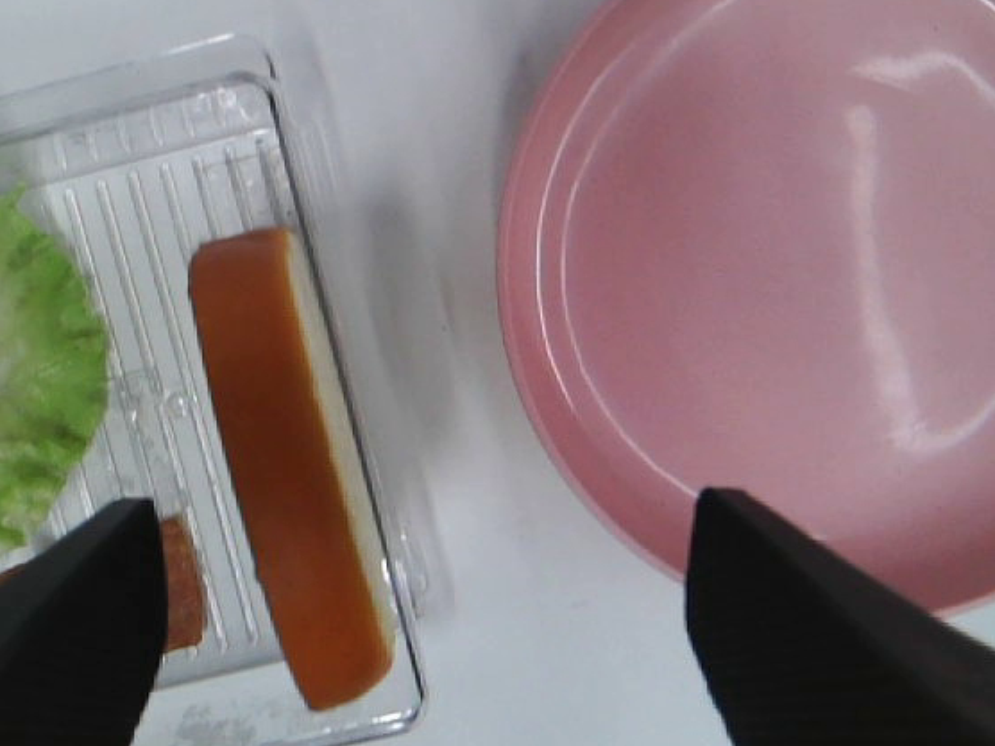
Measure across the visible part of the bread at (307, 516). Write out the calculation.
Real size ≈ 9.5 cm
Endpoints: (236, 236), (355, 700)
Apparent size = √((355 - 236)² + (700 - 236)²) = 479 px
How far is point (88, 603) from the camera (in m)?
0.096
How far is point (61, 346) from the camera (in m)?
0.290
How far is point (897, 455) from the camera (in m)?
0.286
